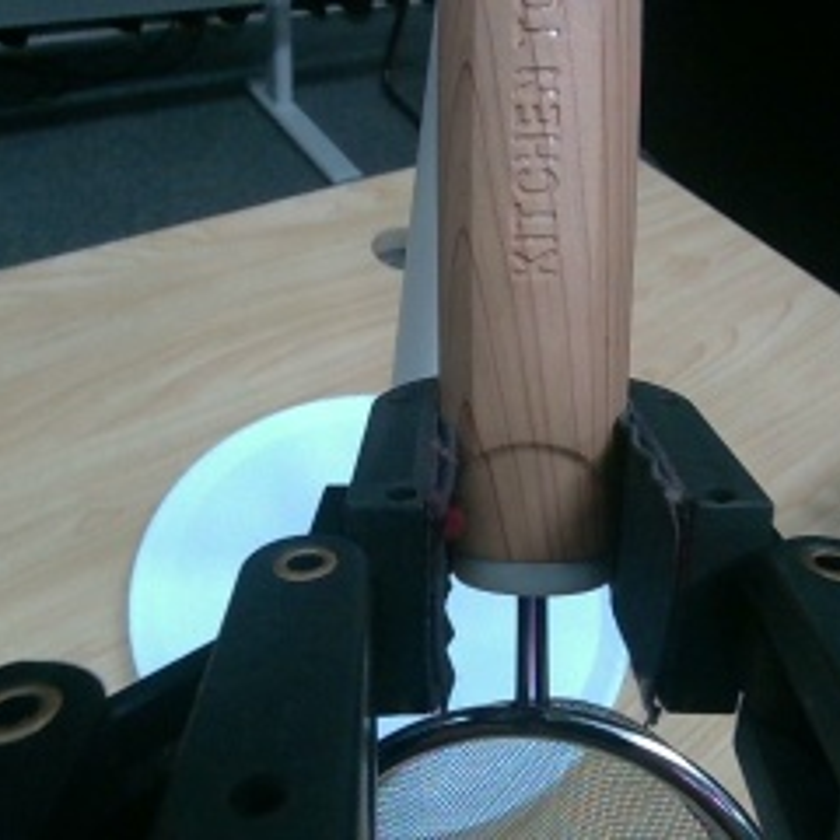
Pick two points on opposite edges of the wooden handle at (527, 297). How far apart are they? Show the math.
True span ≈ 2.3 cm
Endpoints: (442, 297), (628, 297)
Span in the image = 628 − 442 = 186 px
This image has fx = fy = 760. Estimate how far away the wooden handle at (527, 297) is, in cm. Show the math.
Distance = focal length × true span / span in the image = 760 × 2.3 / 186 = 9.4 cm
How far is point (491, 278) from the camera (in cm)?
9.0
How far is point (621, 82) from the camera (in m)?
0.089
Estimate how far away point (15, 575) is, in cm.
31.1
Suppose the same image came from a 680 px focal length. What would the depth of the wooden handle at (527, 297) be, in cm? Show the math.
Distance = focal length × true span / span in the image = 680 × 2.3 / 186 = 8.4 cm
